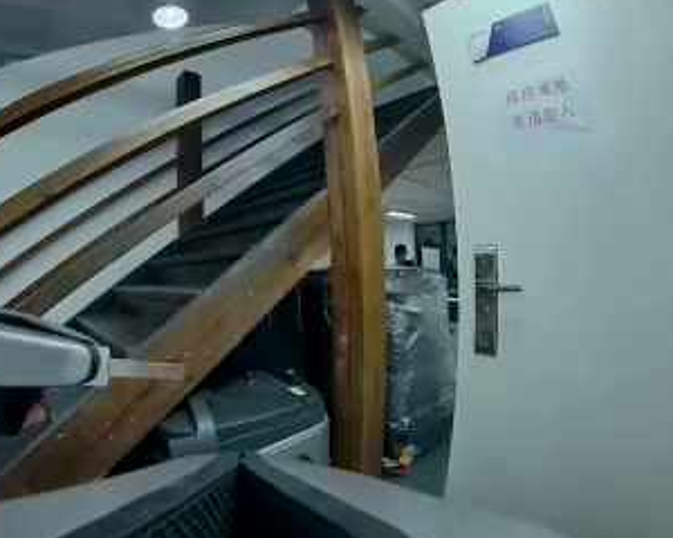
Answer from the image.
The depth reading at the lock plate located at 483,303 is 111 centimetres.
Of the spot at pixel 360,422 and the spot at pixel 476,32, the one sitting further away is the spot at pixel 360,422.
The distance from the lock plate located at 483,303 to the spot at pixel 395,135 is 112 centimetres.
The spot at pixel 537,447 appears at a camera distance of 97 centimetres.
